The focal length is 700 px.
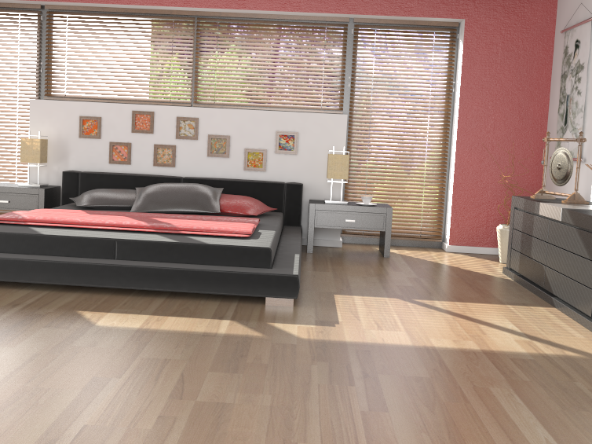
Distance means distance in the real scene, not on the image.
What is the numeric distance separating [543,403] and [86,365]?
1764mm

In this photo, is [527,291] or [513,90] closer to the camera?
[527,291]

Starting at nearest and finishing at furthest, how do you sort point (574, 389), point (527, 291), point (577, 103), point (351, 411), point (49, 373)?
point (351, 411) < point (49, 373) < point (574, 389) < point (527, 291) < point (577, 103)

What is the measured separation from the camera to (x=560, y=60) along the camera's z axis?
607 cm

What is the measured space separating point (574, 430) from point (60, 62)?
5.61 m

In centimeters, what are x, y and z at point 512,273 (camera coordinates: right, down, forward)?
(160, 38, 523)

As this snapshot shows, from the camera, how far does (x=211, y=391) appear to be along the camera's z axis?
2566 millimetres

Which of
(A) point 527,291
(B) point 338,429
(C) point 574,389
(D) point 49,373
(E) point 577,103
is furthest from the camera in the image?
(E) point 577,103

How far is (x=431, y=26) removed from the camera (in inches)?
254

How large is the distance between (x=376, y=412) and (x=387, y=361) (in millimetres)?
607

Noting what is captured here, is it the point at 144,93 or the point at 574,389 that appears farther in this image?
the point at 144,93

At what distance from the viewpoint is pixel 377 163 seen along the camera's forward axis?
6562 mm

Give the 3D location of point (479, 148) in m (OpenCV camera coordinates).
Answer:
(1.66, -0.66, 6.35)

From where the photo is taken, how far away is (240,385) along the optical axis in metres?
2.65

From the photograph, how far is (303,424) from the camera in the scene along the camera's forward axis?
2322mm

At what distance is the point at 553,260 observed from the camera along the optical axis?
4450 mm

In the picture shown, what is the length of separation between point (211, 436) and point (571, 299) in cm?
272

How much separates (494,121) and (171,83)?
3.01 metres

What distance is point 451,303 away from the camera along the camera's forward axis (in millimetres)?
4283

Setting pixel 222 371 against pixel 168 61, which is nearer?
pixel 222 371

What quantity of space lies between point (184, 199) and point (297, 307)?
1933 millimetres

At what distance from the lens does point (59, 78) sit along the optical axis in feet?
21.6

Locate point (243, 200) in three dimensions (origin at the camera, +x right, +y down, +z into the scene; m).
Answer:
(-0.43, -0.17, 5.67)
